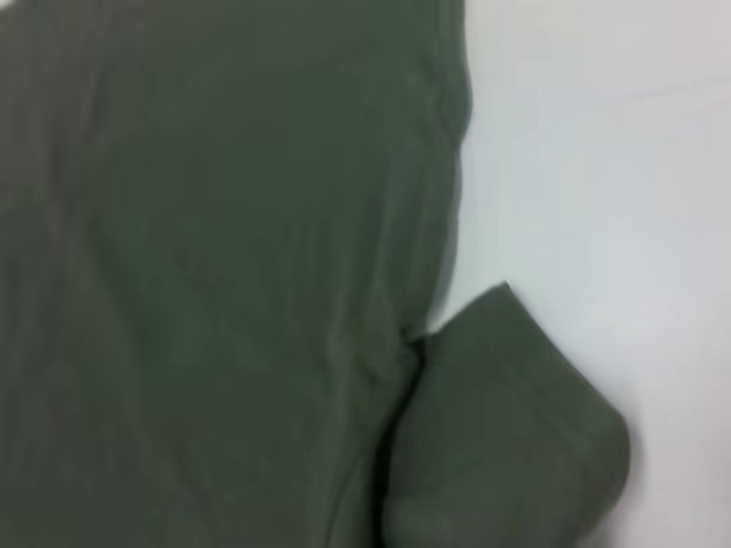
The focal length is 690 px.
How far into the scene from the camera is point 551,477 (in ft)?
0.80

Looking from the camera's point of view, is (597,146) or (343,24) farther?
(343,24)

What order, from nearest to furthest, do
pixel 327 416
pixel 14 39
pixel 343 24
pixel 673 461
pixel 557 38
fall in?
1. pixel 673 461
2. pixel 327 416
3. pixel 557 38
4. pixel 343 24
5. pixel 14 39

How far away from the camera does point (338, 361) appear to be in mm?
302

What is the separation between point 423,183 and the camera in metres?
0.34

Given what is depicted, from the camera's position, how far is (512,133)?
0.34 m

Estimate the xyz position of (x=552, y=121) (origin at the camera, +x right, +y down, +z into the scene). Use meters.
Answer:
(0.086, -0.074, 0.331)

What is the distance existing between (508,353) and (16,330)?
0.29 m

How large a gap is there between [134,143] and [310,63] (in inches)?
5.07

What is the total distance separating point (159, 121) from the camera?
1.504 feet

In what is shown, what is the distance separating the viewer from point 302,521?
0.27 metres

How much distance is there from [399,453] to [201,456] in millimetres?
91

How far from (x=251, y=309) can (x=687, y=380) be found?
7.68 inches

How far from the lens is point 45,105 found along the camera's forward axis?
1.727 feet

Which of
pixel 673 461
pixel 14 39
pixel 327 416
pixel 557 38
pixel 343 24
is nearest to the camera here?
pixel 673 461

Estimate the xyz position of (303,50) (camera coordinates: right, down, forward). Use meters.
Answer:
(-0.043, -0.142, 0.438)

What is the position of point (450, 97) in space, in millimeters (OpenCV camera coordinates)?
(41, -94, 366)

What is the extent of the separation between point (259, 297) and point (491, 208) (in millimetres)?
120

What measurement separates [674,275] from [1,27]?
624mm

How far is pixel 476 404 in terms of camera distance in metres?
0.27

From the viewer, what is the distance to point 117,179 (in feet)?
1.45

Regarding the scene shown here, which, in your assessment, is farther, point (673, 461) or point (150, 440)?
point (150, 440)

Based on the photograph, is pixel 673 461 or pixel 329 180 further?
pixel 329 180
